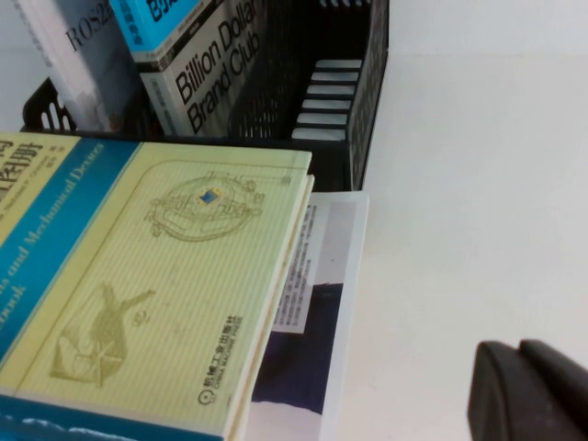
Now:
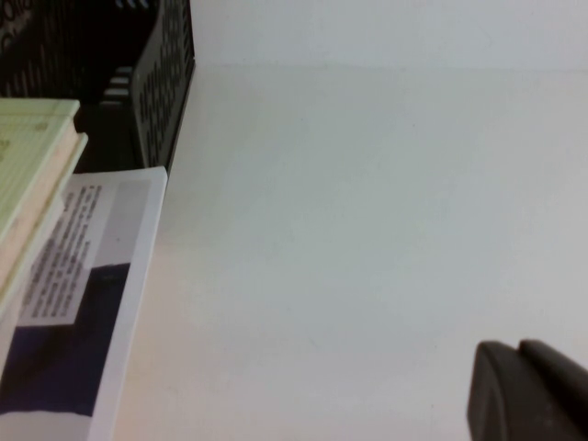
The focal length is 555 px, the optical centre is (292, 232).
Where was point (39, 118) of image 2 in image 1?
[283, 171]
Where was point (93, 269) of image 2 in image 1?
[314, 286]
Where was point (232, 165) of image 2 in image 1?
[422, 171]
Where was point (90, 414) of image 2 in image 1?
[320, 412]
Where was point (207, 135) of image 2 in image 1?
[398, 137]
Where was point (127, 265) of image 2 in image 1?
[340, 285]
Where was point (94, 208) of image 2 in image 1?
[311, 227]
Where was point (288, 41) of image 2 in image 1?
[483, 31]
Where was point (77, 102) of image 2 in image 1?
[310, 153]
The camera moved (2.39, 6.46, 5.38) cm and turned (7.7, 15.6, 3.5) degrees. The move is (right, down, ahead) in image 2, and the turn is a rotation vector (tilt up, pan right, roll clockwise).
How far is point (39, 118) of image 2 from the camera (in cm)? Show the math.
Match in image 1: (283, 171)
Lens distortion: small
Corrected for the turn = (283, 171) rotated by (-7.7, -15.6, -3.5) degrees = (126, 251)
Parallax in y = 251 - 118 = 133 px
Pixels from centre = 251 - 232 = 19 px
Depth = (focal length × move down - pixels from centre × move ahead) / parallax = (555 × 6.46 - 19 × 5.38) / 133 = (3585.3 - 102.22) / 133 = 3483.08 / 133 = 26.2 cm
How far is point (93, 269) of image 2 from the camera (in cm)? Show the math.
Match in image 1: (314, 286)
Lens distortion: small
Corrected for the turn = (314, 286) rotated by (-7.7, -15.6, -3.5) degrees = (165, 369)
Parallax in y = 369 - 269 = 100 px
Pixels from centre = 369 - 232 = 137 px
Depth = (focal length × move down - pixels from centre × move ahead) / parallax = (555 × 6.46 - 137 × 5.38) / 100 = (3585.3 - 737.06) / 100 = 2848.24 / 100 = 28.5 cm
